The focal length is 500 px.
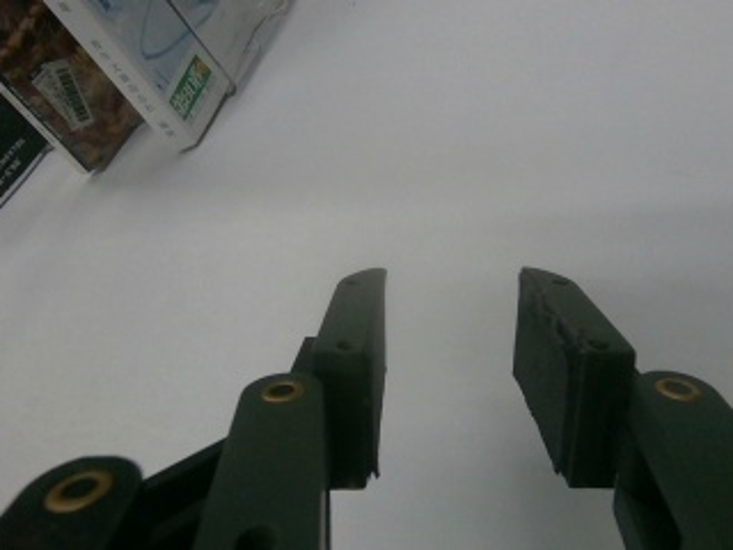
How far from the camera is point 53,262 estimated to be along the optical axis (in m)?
0.311

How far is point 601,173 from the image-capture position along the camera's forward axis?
157mm

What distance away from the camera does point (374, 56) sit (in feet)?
0.893

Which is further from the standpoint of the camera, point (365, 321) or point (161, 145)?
point (161, 145)

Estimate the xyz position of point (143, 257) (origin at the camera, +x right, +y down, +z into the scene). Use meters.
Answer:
(-0.113, -0.009, 0.264)

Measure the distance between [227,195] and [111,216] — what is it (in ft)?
0.318

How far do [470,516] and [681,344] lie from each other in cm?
6.7

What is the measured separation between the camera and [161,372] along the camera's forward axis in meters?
0.206

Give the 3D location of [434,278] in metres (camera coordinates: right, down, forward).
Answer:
(0.023, 0.001, 0.166)

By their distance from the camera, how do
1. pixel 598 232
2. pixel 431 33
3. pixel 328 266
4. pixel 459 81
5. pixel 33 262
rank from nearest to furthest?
1. pixel 598 232
2. pixel 328 266
3. pixel 459 81
4. pixel 431 33
5. pixel 33 262

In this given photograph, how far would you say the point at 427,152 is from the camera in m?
0.205

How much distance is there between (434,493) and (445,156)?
12.6 cm

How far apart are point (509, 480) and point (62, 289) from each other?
263 mm

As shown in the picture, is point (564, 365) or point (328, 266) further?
point (328, 266)

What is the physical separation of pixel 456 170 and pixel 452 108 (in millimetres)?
39

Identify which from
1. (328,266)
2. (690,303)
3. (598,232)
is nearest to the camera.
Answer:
(690,303)

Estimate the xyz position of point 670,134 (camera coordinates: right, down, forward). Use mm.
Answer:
(98, -46, 153)

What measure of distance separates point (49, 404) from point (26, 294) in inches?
4.11

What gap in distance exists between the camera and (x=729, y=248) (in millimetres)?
124

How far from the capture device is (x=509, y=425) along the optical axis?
0.418 ft

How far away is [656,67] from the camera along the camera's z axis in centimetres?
17.2

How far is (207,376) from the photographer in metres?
0.191

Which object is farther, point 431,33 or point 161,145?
point 161,145
